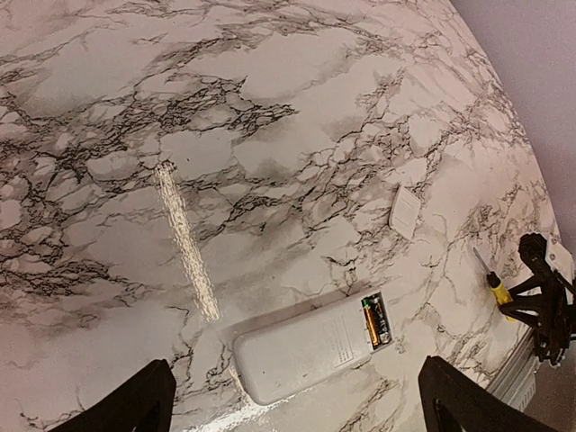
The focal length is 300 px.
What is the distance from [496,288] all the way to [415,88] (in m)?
0.279

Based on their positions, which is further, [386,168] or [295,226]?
[386,168]

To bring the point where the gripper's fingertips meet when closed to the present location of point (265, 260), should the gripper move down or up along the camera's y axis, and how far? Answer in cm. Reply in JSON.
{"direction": "up", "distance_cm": 2.5}

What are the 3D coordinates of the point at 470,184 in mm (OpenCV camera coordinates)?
(233, -50, 354)

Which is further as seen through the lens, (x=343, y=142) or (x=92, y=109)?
(x=343, y=142)

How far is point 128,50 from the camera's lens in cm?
21.1

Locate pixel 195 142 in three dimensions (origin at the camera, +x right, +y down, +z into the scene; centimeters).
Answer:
(-7.6, -6.1, 22.1)

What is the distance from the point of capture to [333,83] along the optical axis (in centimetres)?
29.2

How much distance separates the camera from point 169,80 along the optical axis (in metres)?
0.222

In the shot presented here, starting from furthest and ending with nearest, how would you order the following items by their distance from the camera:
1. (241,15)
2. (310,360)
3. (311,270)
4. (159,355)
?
(241,15), (311,270), (310,360), (159,355)

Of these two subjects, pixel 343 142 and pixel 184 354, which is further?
pixel 343 142

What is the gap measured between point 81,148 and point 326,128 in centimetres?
21.1

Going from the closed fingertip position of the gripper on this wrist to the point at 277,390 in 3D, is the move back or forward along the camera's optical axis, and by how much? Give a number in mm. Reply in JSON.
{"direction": "forward", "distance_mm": 95}

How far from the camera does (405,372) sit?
0.832ft

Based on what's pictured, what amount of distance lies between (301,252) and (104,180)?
159 millimetres

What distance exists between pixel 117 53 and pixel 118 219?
150 mm

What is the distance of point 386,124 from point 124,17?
294mm

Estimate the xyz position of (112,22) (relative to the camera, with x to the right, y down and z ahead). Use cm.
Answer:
(-17.2, -18.8, 20.9)

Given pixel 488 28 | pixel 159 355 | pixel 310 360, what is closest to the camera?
pixel 159 355

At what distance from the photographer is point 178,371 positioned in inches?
7.15

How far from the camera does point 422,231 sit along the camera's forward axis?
0.972 feet

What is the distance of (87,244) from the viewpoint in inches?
6.89

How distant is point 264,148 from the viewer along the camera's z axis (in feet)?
0.799

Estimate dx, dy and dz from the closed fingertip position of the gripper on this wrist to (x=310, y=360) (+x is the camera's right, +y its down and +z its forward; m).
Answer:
(0.011, 0.046, 0.110)

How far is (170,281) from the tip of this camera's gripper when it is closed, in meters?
0.133

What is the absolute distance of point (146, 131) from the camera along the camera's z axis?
20.7 centimetres

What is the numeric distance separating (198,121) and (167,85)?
4.4 cm
